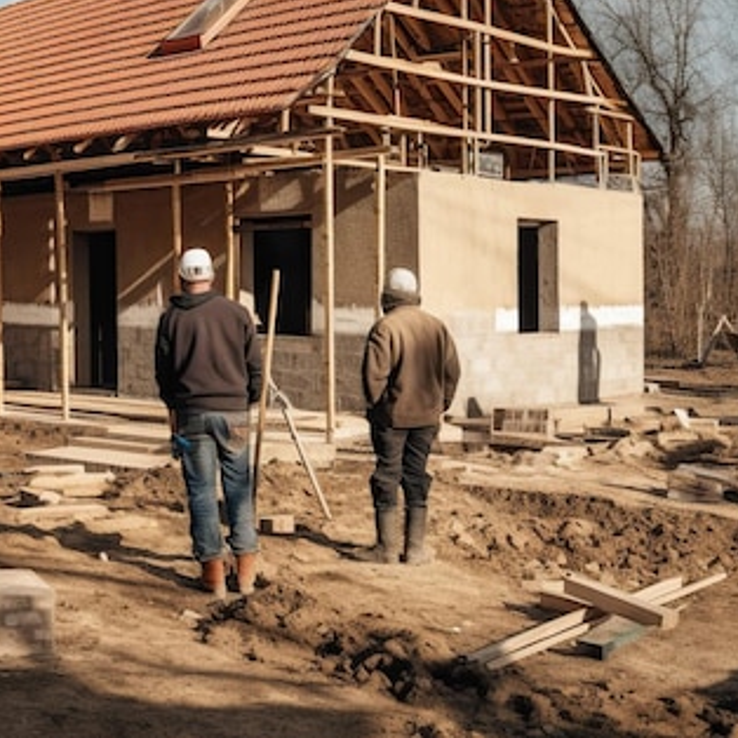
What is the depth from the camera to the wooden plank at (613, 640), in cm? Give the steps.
Opposite edges: (577, 648), (651, 628)
Real size parallel to the image plane ≈ 39.7 cm
Apparent size = √((651 - 577)² + (648 - 628)²) = 77 px
Focal length ≈ 1220 px
Depth = focal length × real size / apparent size = 1220 × 39.7 / 77 = 629.0 cm
